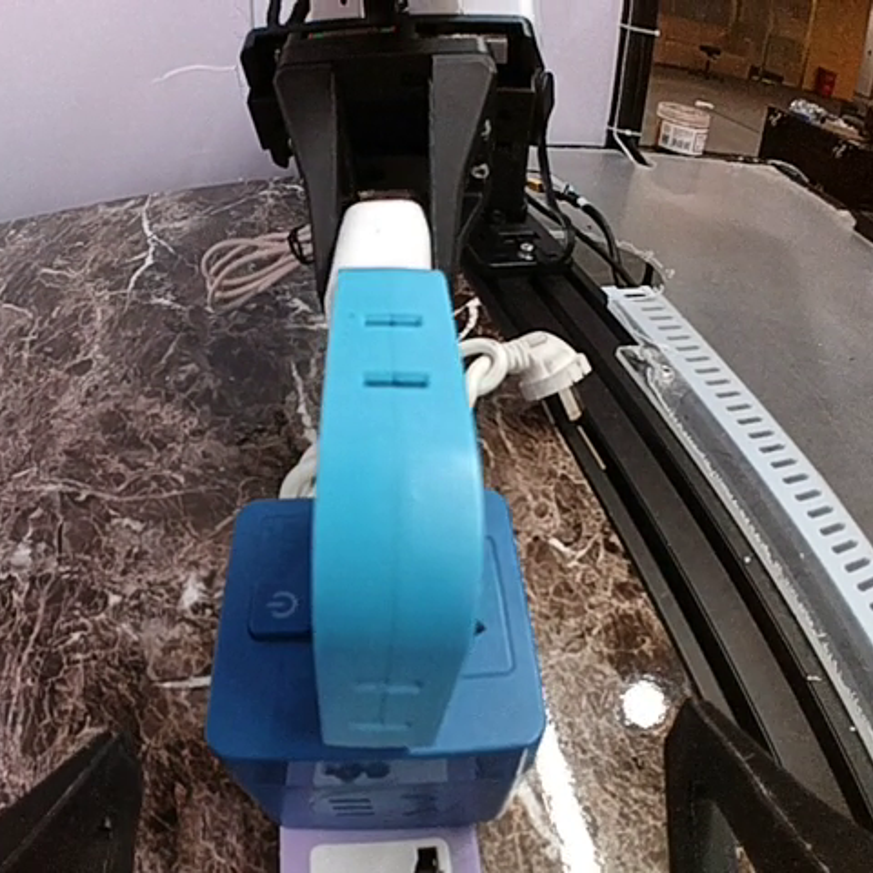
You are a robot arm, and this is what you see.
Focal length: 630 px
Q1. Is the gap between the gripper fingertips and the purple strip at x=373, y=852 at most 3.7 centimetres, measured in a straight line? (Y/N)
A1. N

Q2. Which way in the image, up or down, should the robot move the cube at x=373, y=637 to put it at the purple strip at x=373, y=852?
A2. down

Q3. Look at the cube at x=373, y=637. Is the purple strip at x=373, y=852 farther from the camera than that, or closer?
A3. farther

